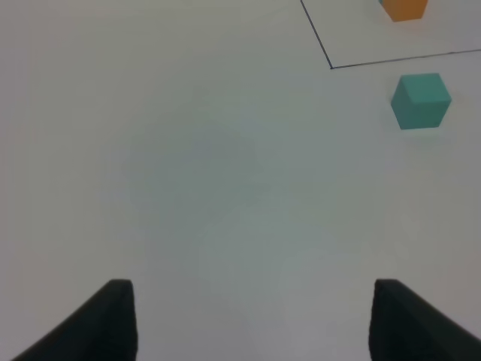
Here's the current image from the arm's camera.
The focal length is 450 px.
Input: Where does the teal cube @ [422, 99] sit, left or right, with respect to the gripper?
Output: Right
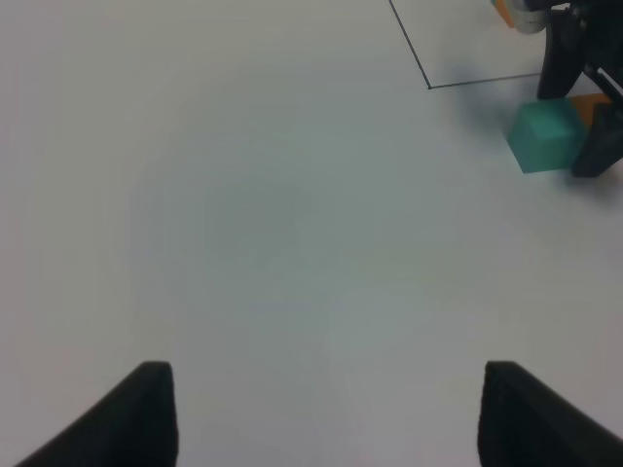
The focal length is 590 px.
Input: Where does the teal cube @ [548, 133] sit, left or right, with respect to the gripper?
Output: Right
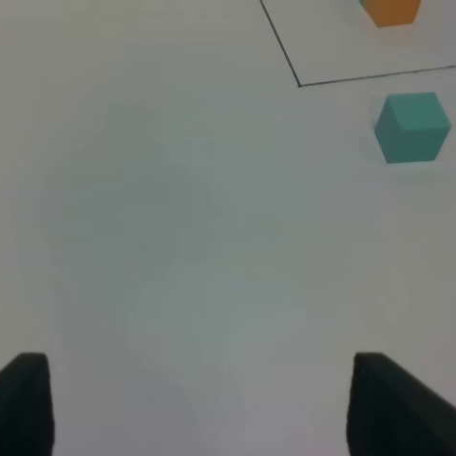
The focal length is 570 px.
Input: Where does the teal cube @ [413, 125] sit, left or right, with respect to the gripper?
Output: Right
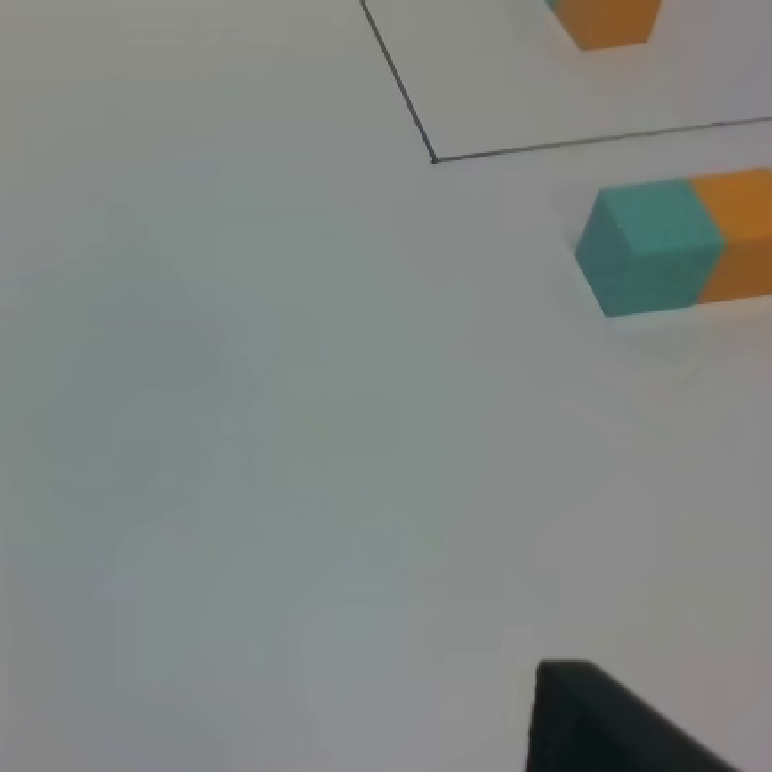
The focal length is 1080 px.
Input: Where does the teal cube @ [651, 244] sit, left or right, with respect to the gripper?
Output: Right
